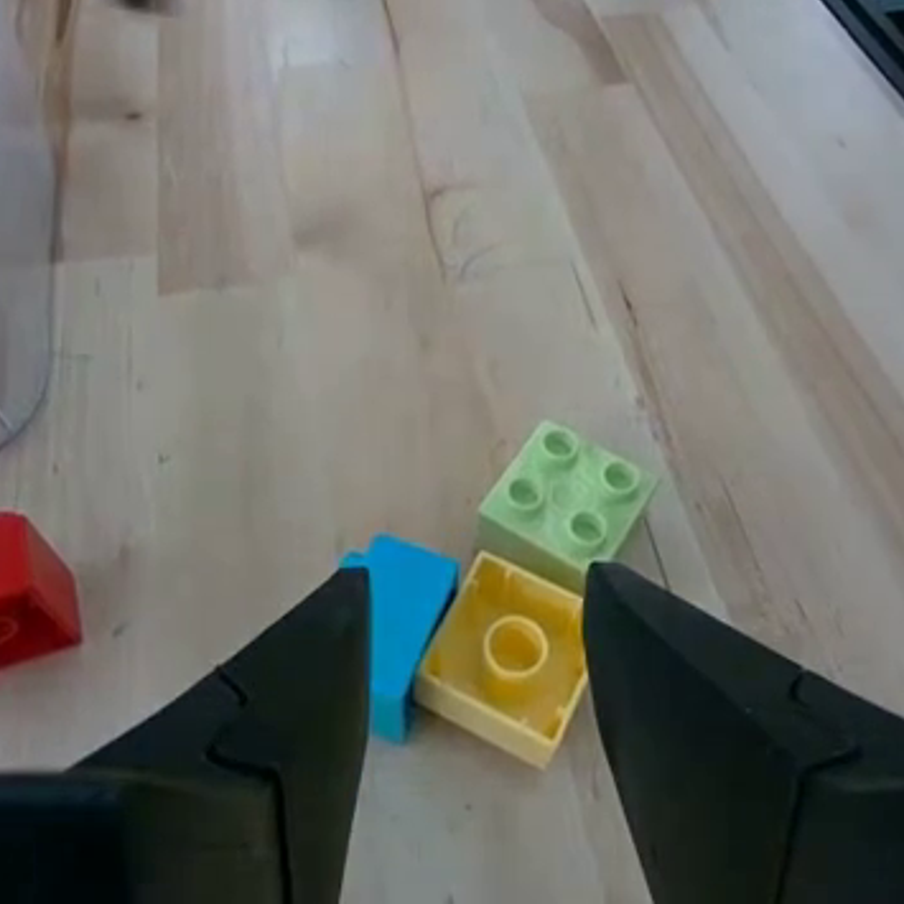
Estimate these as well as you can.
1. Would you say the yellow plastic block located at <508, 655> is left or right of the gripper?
right
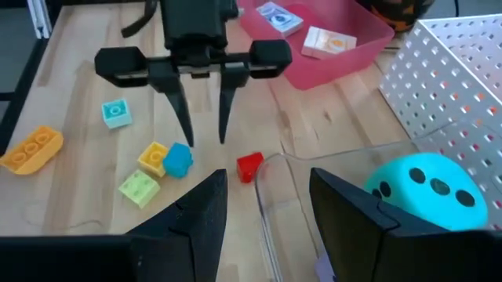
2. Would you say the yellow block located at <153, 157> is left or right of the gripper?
left
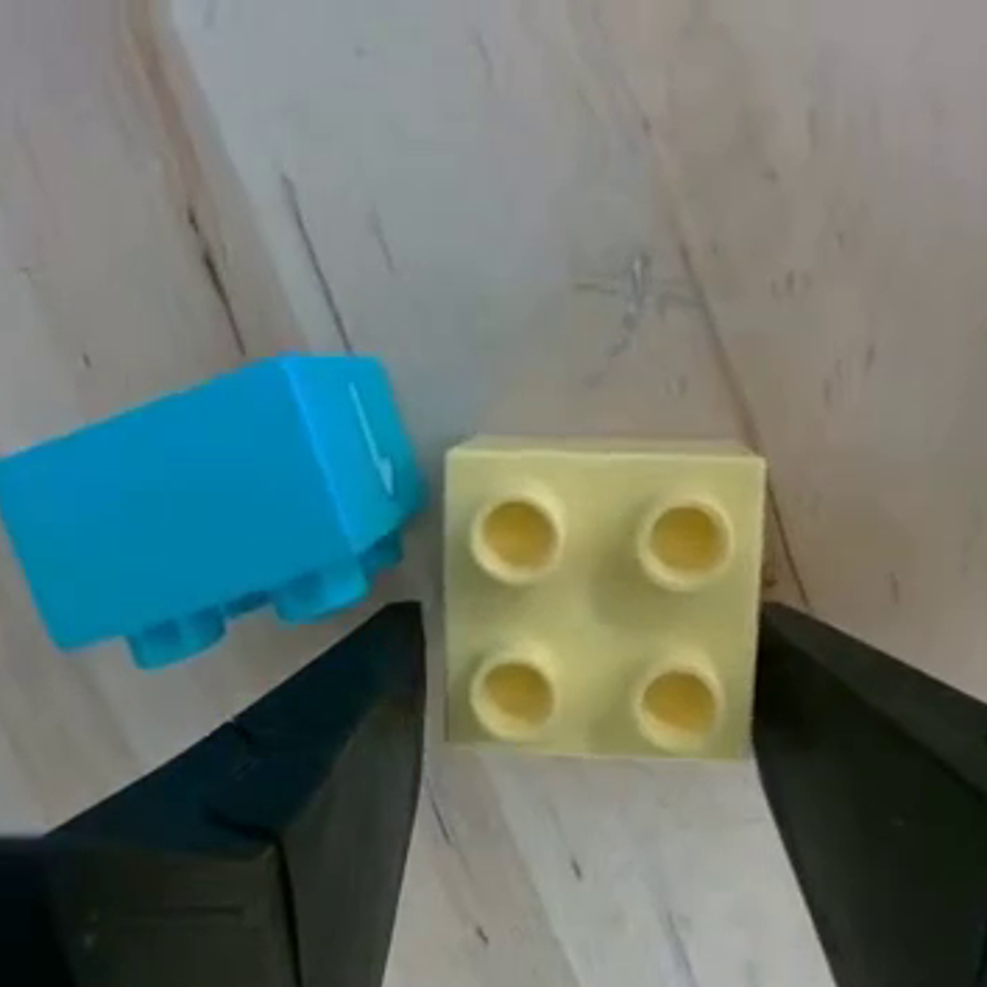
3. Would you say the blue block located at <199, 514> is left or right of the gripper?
left
